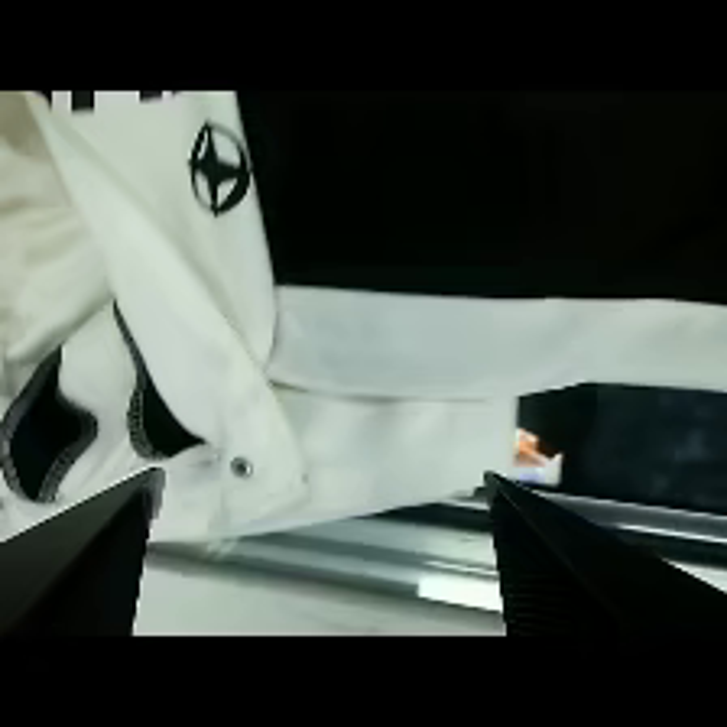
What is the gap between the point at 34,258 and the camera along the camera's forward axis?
1.176ft

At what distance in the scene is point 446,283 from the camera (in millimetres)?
316

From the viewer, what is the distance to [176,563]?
0.387 meters

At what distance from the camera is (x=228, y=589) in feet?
1.256

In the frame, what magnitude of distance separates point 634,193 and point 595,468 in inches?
4.56

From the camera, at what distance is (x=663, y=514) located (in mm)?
322

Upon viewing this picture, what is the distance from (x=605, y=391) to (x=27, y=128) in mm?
283

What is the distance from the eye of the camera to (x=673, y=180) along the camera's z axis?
0.926ft

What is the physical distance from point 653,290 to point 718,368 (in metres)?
0.041

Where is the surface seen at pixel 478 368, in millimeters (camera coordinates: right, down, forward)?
(71, -15, 321)

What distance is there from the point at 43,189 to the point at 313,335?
0.473ft

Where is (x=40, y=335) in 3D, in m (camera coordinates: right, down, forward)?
(-0.135, -0.033, 0.366)

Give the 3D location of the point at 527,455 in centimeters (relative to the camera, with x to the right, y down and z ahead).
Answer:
(9.4, 2.3, 32.8)

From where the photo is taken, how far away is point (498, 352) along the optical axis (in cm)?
31.6

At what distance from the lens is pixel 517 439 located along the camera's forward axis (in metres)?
0.327

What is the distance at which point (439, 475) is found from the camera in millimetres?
339

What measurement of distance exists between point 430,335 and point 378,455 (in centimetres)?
6.1

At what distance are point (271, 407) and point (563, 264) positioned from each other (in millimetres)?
134
